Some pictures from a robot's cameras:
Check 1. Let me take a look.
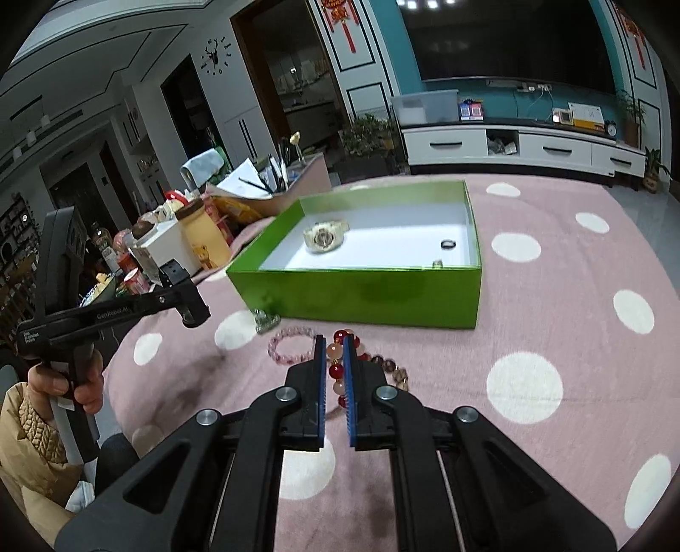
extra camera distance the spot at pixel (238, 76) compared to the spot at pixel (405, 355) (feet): 6
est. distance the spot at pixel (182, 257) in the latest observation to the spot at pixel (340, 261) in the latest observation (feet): 1
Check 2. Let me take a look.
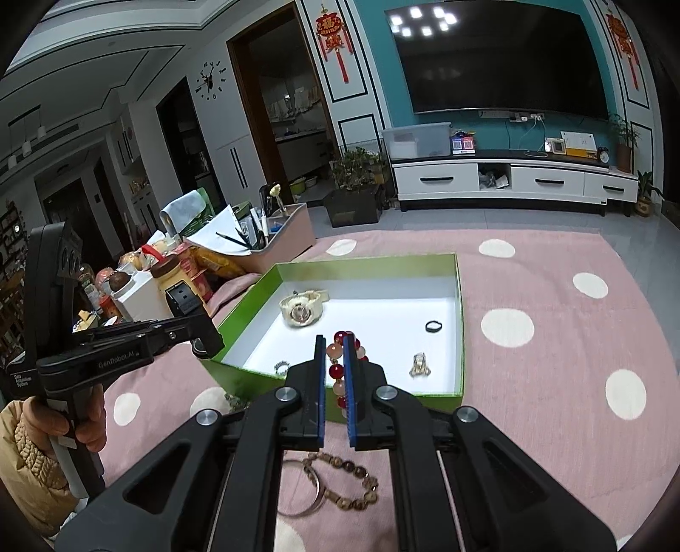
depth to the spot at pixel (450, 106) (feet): 5
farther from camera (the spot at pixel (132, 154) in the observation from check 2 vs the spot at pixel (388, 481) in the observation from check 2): spot at pixel (132, 154) in the observation from check 2
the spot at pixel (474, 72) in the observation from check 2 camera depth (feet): 4
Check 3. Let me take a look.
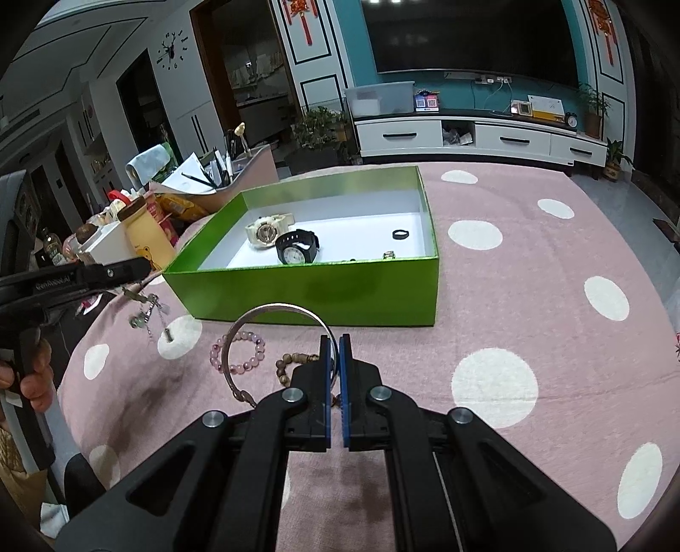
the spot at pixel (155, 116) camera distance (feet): 9
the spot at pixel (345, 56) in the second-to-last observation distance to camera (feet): 5
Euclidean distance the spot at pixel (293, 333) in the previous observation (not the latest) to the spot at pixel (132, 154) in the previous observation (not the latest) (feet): 14
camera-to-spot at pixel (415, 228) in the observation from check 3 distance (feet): 1
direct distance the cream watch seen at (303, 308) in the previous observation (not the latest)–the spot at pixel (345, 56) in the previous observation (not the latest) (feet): 7
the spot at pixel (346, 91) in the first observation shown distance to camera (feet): 6
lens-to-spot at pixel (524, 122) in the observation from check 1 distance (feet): 4
